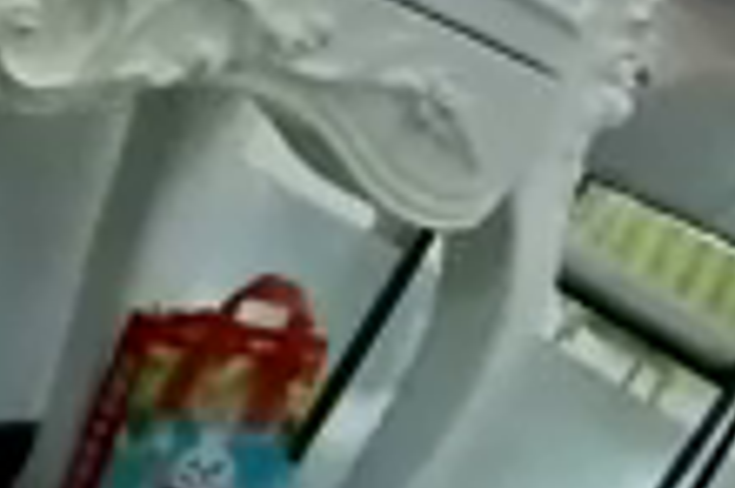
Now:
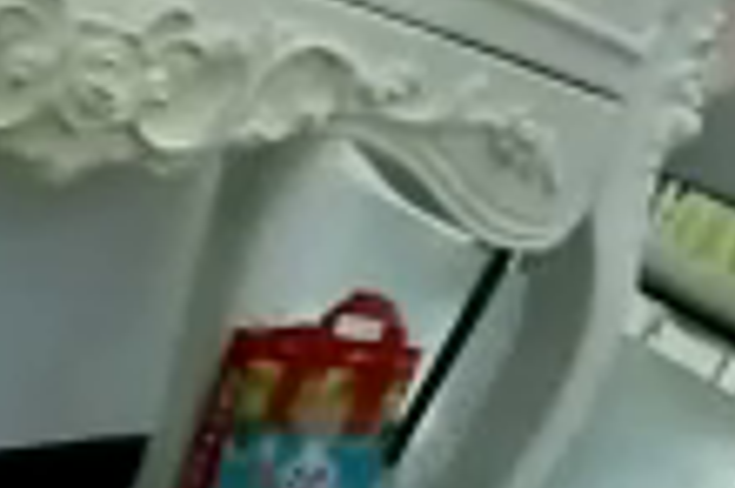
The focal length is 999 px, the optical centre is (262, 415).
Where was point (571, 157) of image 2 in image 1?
[493, 130]
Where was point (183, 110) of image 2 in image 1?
[54, 42]
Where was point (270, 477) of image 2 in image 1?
[164, 470]
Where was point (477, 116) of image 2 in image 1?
[393, 77]
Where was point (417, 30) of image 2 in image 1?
out of view
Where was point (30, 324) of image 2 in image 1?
out of view
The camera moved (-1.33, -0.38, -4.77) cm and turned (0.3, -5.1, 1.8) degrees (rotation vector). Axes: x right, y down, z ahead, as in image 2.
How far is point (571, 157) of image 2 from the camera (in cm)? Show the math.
Match in image 1: (493, 130)
Lens distortion: too large to triangulate
Depth ≈ 53.6 cm
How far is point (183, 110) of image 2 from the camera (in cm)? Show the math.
Match in image 1: (54, 42)
Lens distortion: too large to triangulate
Depth ≈ 37.6 cm
